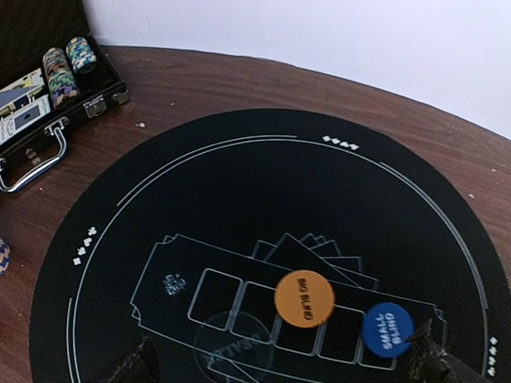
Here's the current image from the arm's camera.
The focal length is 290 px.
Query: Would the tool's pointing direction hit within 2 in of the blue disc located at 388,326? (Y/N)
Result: N.
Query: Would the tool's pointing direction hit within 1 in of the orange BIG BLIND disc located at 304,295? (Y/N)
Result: N.
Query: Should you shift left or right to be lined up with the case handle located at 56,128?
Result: To center on the case handle located at 56,128, the arm must translate left.
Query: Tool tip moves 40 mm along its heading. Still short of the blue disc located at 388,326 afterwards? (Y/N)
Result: Y.
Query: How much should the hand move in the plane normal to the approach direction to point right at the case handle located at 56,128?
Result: To line the gripper up with the case handle located at 56,128 in its own frame, it should move 26.3 cm left and 6.2 cm up.
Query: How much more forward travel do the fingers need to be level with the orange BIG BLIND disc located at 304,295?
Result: Depth-wise, along the approach, the orange BIG BLIND disc located at 304,295 lies in front of the fingers by 11.6 cm.
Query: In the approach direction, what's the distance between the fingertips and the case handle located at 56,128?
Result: Ignoring sideways offset, the case handle located at 56,128 is ahead of the fingertips along the approach axis by 21.4 cm.
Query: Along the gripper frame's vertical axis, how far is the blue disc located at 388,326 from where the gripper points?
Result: The TCP, moving up or down in the gripper's own frame to center on the blue disc located at 388,326, needs to go 9.7 cm down.
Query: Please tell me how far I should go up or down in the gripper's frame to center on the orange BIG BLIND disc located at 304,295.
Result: The up/down move of the end effector in its own frame that lines it up with the orange BIG BLIND disc located at 304,295 is 7.2 cm down.
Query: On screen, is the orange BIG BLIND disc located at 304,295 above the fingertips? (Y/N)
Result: Y.
